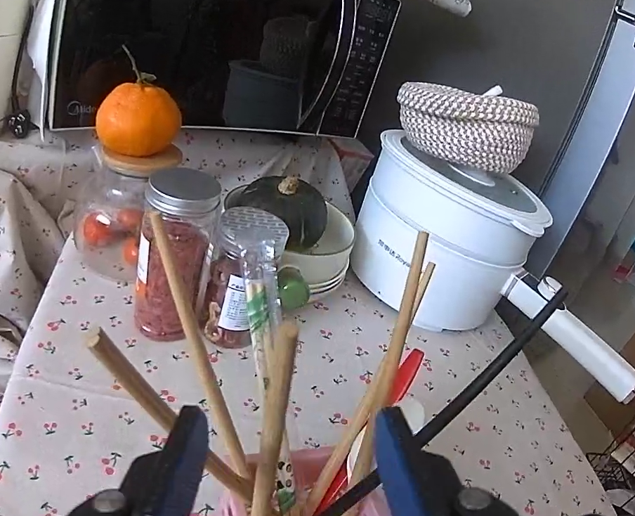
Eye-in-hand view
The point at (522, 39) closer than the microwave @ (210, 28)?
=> no
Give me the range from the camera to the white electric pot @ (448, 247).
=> 44.5 cm
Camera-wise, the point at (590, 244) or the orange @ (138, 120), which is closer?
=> the orange @ (138, 120)
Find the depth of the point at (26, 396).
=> 26.6 cm
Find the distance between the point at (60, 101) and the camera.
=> 38.5 cm
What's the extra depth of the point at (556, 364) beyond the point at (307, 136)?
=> 44.2 cm
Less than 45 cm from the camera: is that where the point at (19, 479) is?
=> yes
